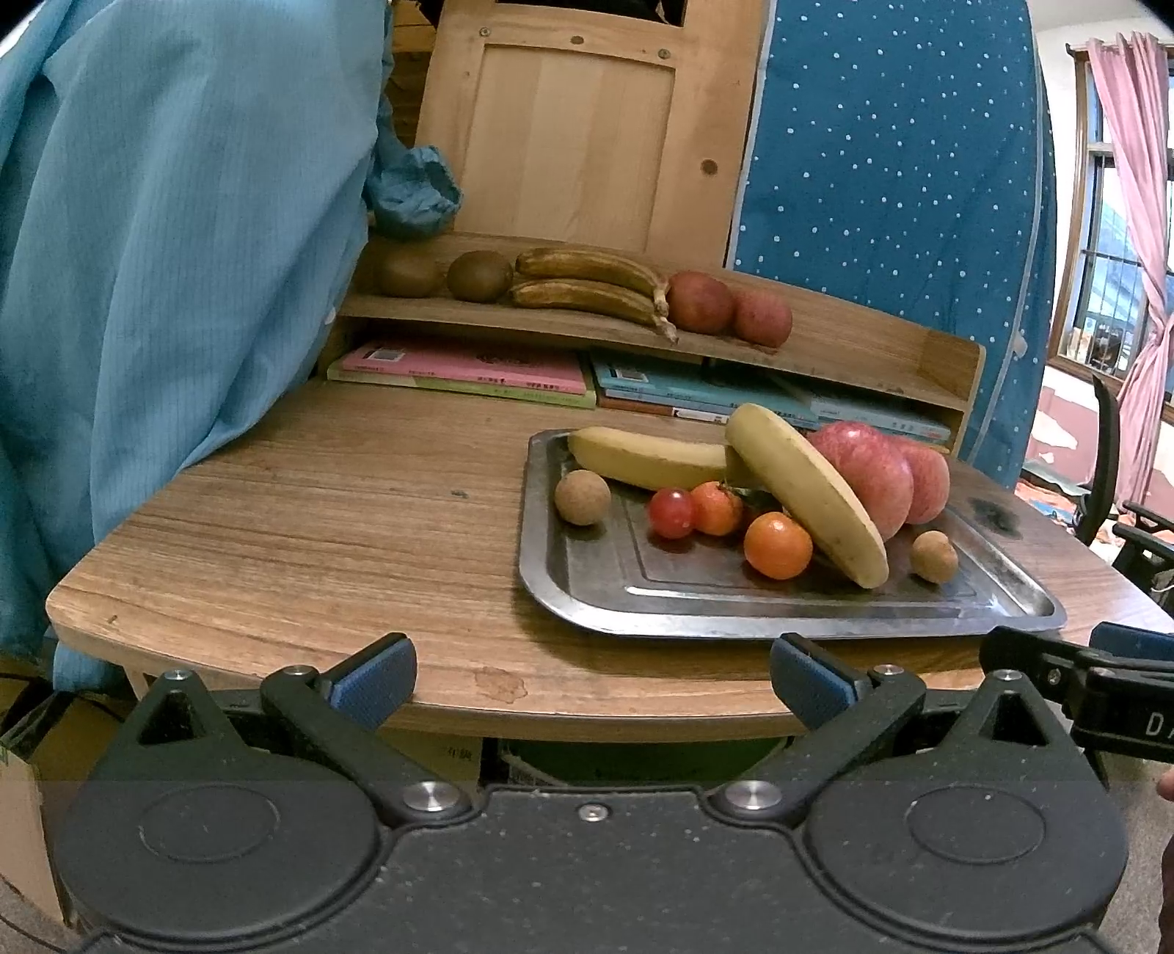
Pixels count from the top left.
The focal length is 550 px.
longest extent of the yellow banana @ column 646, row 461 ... 9.1 centimetres.
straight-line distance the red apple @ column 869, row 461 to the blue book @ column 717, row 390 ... 25.0 centimetres.
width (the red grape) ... 2.2 centimetres.
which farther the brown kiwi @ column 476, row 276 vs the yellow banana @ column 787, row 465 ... The brown kiwi.
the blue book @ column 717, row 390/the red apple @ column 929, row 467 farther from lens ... The blue book.
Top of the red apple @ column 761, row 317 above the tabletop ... 11.5 centimetres.
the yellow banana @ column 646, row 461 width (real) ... 2.9 centimetres.
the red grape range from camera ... 25.9 centimetres.
